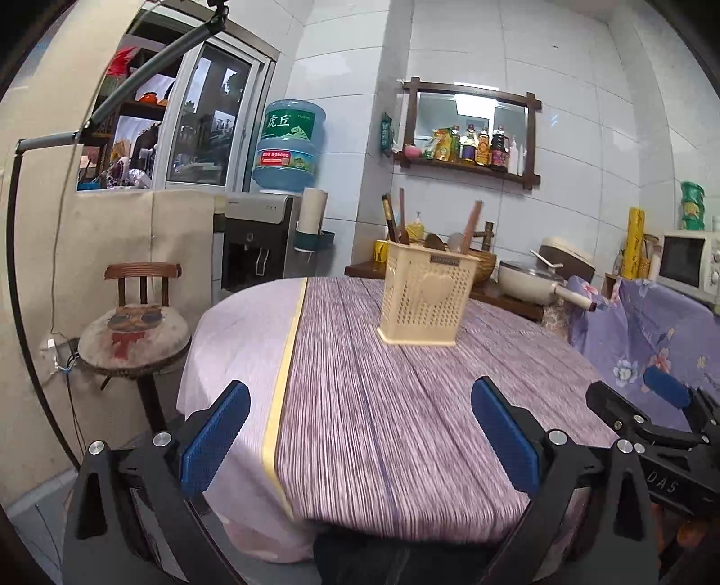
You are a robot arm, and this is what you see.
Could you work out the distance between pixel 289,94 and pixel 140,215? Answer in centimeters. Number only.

95.2

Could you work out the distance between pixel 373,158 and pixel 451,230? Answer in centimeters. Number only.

54.5

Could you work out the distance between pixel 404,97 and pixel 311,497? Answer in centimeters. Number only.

170.9

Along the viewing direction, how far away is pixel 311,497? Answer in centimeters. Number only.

16.0

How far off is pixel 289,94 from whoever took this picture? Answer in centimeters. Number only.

108.2

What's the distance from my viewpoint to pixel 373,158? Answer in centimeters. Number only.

111.6

